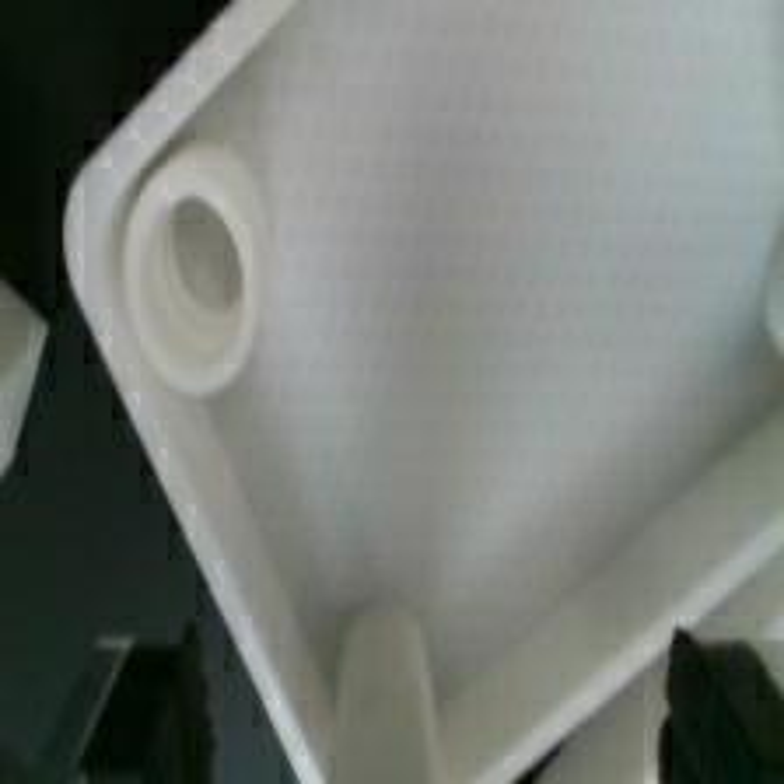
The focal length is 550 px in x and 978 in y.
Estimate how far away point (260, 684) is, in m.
0.164
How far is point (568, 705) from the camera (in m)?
0.185
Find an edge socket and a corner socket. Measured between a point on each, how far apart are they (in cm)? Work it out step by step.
Edge socket: at (386, 666), depth ~ 18.1 cm
Corner socket: at (194, 281), depth ~ 16.7 cm
Gap in the image plane ~ 9.0 cm
Depth gap = 18.1 - 16.7 = 1.4 cm
Distance = sqrt(gap in the image plane**2 + depth gap**2) = sqrt(9.0**2 + 1.4**2) = 9.1 cm
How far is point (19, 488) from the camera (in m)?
0.180
